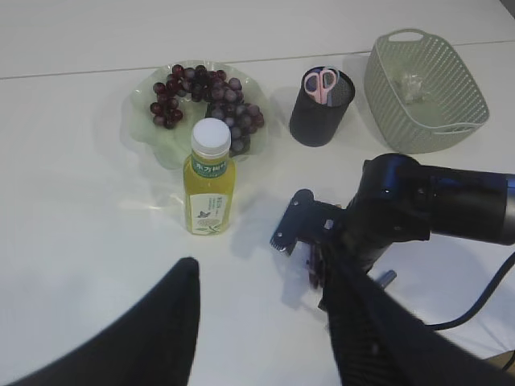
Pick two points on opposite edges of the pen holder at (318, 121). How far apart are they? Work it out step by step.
Real size ≈ 7.5 cm
Edges: (296, 100), (343, 114)
Size in pixels = sqrt((343 - 296)^2 + (114 - 100)^2) = 49 px
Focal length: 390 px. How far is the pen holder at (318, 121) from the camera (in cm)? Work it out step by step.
Distance = focal length * real size / size in pixels = 390 * 7.5 / 49 = 59.7 cm
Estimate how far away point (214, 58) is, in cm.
73.4
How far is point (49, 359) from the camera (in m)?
0.46
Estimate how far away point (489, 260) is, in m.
0.60
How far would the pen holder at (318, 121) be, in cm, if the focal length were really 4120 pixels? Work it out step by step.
Distance = focal length * real size / size in pixels = 4120 * 7.5 / 49 = 630.6 cm
